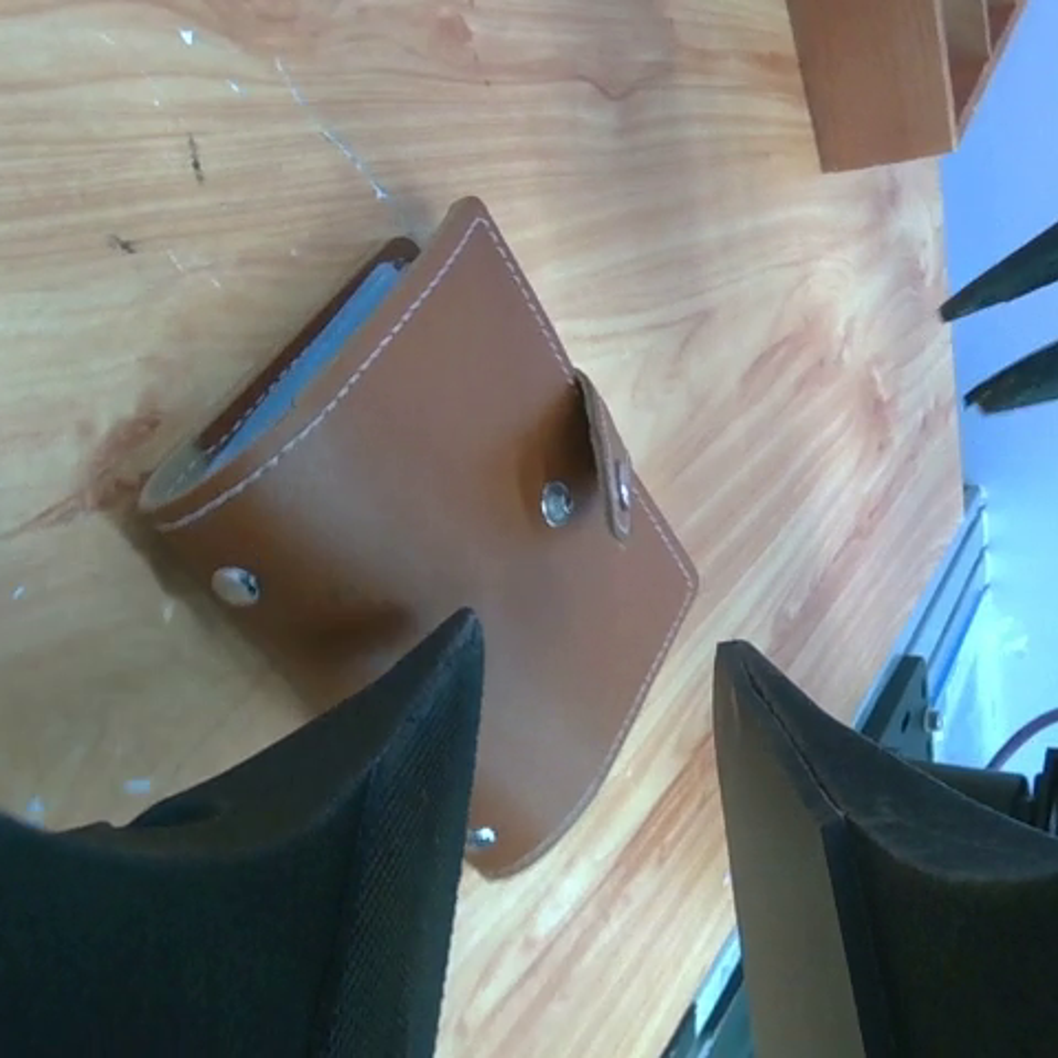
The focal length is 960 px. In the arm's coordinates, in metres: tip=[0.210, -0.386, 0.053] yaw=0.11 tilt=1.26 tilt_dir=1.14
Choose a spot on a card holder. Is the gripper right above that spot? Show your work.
Card holder: pixel (406, 486)
Going straight down, the gripper lands at: (390, 647)
Error right in the image ~ -0.020 m
Error up in the image ~ 0.026 m
Image right, in the arm's axes = (cos(yaw), sin(yaw)) = (cos(0.11), sin(0.11)) = (0.994, 0.110)
Image up, in the arm's axes = (-sin(yaw), cos(yaw)) = (-0.110, 0.994)
Move = error right * image right + error up * image up = -0.020 * (0.994, 0.110) + 0.026 * (-0.110, 0.994) = (-0.023, 0.024) m
Goal = tip + move = (0.210, -0.386) + (-0.023, 0.024) = (0.187, -0.362) m
Length of the move = sqrt((-0.023)**2 + 0.024**2) = 0.033 m
Lined up (within 0.02 m)? 0.033 >= 0.02, so no
